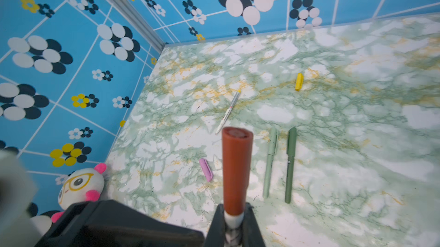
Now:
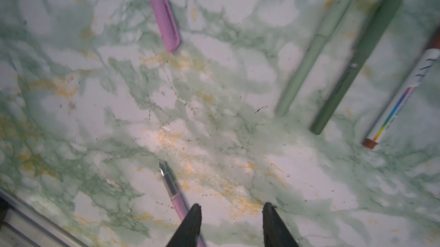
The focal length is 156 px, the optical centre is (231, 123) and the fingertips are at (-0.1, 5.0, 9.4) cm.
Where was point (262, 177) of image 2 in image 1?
[269, 243]
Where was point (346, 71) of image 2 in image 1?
[287, 165]
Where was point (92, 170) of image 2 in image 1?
out of view
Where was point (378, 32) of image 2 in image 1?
[291, 145]
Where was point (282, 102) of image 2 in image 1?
[264, 190]
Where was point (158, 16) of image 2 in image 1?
[203, 168]
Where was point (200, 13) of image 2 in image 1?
[219, 161]
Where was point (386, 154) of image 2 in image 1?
[338, 204]
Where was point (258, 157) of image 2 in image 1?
[263, 229]
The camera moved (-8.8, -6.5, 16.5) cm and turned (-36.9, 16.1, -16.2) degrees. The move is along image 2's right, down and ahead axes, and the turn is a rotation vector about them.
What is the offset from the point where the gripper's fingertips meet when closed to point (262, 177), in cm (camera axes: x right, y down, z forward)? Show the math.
Same point in image 1: (269, 243)
Lens distortion: small
Without the rotation = (269, 243) rotated by (36.9, -16.1, 16.2) degrees = (206, 124)
Disparity in x = 206 - 262 = -56 px
Pixels from centre = 206 - 231 = -25 px
Depth = (focal length * move right - pixels from centre * move ahead) / disparity = (156 * (-8.8) - (-25) * 16.5) / (-56) = (-1372.8 - (-412.5)) / (-56) = -960.3 / (-56) = 17.1 cm
Right of the camera: about 3.4 cm
Down from the camera: about 5.6 cm
From the fingertips = (right, down, depth) - fingertips = (3.4, 5.6, 17.1) - (-0.1, 5.0, 9.4) = (3.5, 0.6, 7.7) cm
Would the fingertips close on that exact spot? no
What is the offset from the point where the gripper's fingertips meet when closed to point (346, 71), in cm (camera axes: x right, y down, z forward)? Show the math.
Same point in image 1: (287, 165)
Lens distortion: small
Without the rotation = (287, 165) rotated by (36.9, -16.1, 16.2) degrees = (242, 69)
Disparity in x = 242 - 346 = -104 px
Pixels from centre = 242 - 231 = 11 px
Depth = (focal length * move right - pixels from centre * move ahead) / disparity = (156 * (-8.8) - 11 * 16.5) / (-104) = (-1372.8 - 181.5) / (-104) = -1554.3 / (-104) = 14.9 cm
Right of the camera: about 11.0 cm
Down from the camera: about -4.6 cm
From the fingertips = (right, down, depth) - fingertips = (11.0, -4.6, 14.9) - (-0.1, 5.0, 9.4) = (11.1, -9.6, 5.5) cm
Would the fingertips close on that exact spot? no
